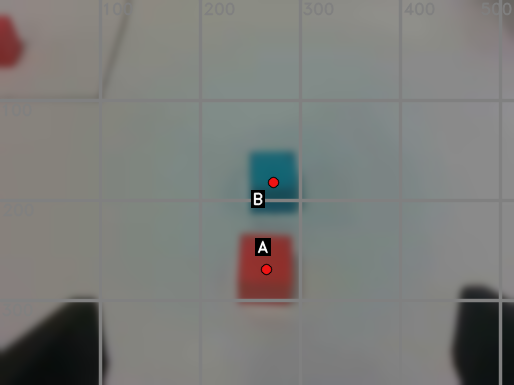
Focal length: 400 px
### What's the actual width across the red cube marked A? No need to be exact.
~45 mm

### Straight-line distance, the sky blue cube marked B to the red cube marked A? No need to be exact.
~91 mm

